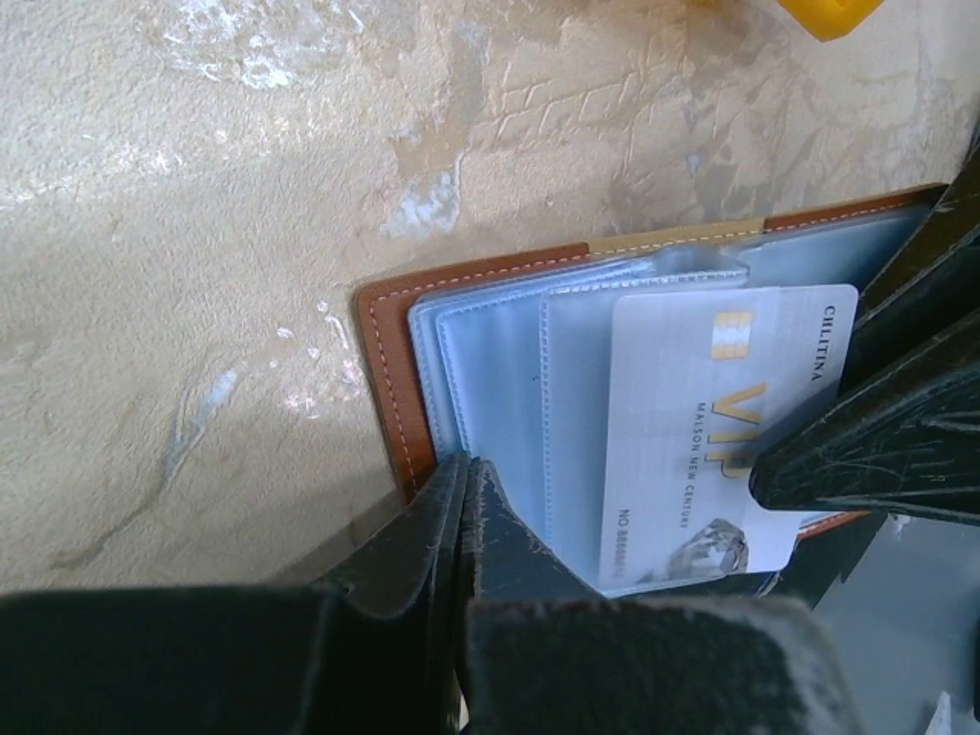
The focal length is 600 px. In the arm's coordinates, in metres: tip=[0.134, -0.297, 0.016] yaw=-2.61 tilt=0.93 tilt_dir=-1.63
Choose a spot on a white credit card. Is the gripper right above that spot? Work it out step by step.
White credit card: at (720, 371)
Where the gripper would land: (448, 463)
Offset right in the image ≈ 0.040 m
Offset up in the image ≈ 0.026 m
Image right, in the arm's axes = (cos(yaw), sin(yaw)) = (cos(-2.61), sin(-2.61)) = (-0.862, -0.507)
Image up, in the arm's axes = (-sin(yaw), cos(yaw)) = (0.507, -0.862)
Move = offset right * image right + offset up * image up = 0.040 * (-0.862, -0.507) + 0.026 * (0.507, -0.862) = (-0.021, -0.043) m
Target = tip + move = (0.134, -0.297) + (-0.021, -0.043) = (0.113, -0.340) m
Distance to move = sqrt((-0.021)^2 + (-0.043)^2) = 0.048 m
Lined up (within 0.02 m)? 0.048 >= 0.02, so no
